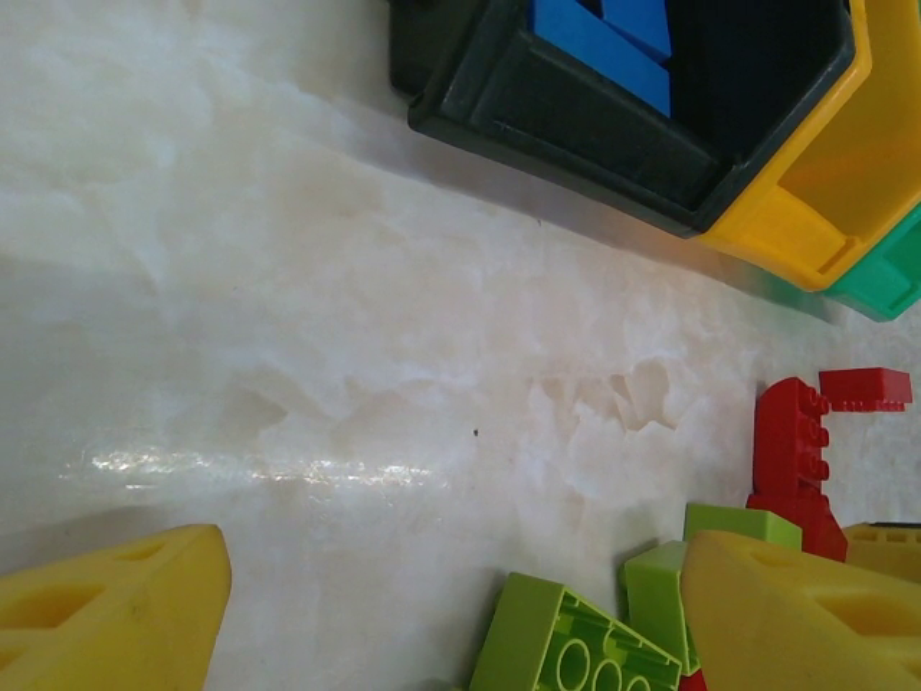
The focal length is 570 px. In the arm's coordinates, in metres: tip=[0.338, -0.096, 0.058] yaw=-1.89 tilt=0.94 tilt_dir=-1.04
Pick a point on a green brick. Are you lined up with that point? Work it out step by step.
Green brick: at (569, 649)
Spot straight below the gripper: (323, 532)
Offset right in the image ≈ 0.062 m
Offset up in the image ≈ -0.032 m
Image right, in the arm's axes = (cos(yaw), sin(yaw)) = (cos(-1.89), sin(-1.89)) = (-0.314, -0.949)
Image up, in the arm's axes = (-sin(yaw), cos(yaw)) = (0.949, -0.314)
Move = offset right × image right + offset up × image up = 0.062 × (-0.314, -0.949) + (-0.032) × (0.949, -0.314) = (-0.050, -0.049) m
New position = tip + move = (0.338, -0.096) + (-0.050, -0.049) = (0.288, -0.145) m
Distance to move = √((-0.050)² + (-0.049)²) = 0.070 m
Lined up (within 0.02 m)? 0.070 ≥ 0.02, so no
